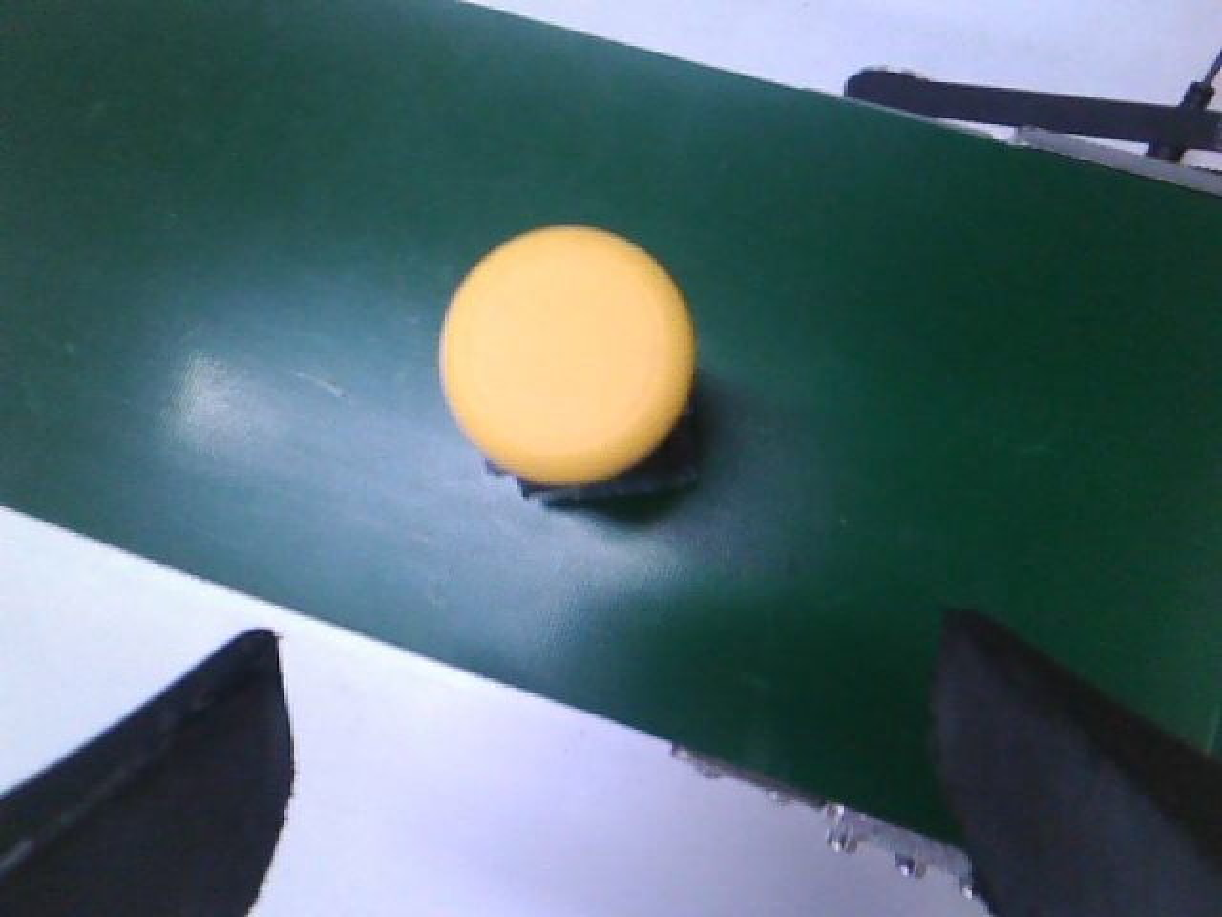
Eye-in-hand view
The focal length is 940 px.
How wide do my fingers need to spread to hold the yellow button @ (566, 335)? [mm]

39 mm.

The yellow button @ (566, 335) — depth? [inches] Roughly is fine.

6 in.

